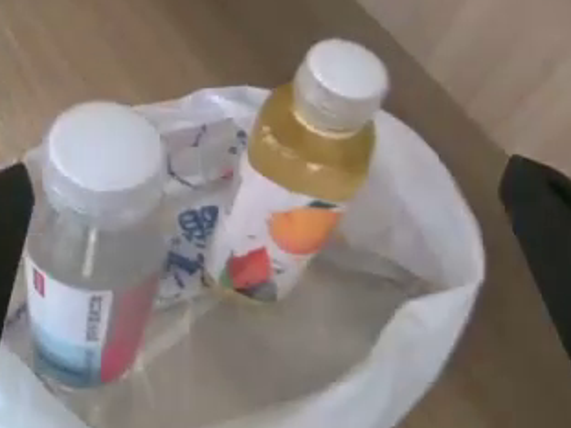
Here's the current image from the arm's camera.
1. The bottle at (311, 142) — how wide is it in reality?
a. 5.7 cm b. 4.0 cm c. 2.8 cm
a.
2. How far would I have to move to get from the bag at (265, 388) to the bottle at (311, 142) in a straight line?
a. 4.1 cm b. 8.0 cm c. 2.1 cm d. 15.6 cm
d.
